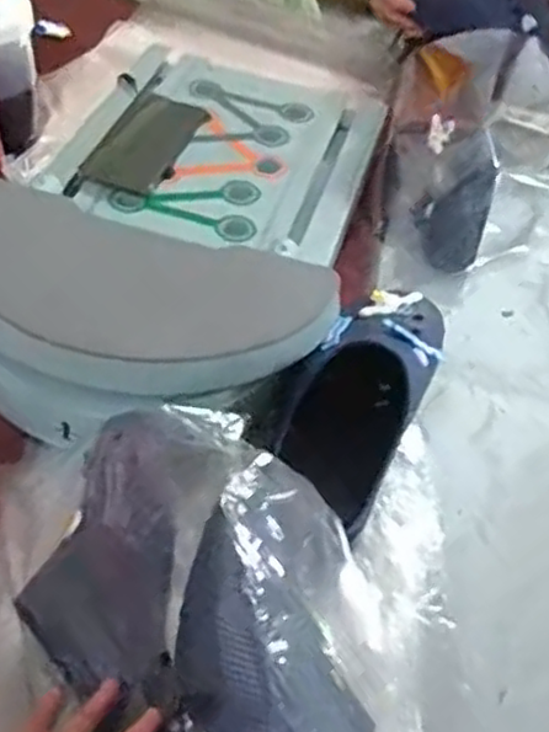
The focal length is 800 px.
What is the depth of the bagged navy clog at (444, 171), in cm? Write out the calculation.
Edge pixels: (456, 53), (429, 267)
True size: about 23.4 cm
Size in the image = sqrt((456 - 429)^2 + (267 - 53)^2) = 216 px
Depth = focal length * true size / size in the image = 800 * 23.4 / 216 = 86.7 cm
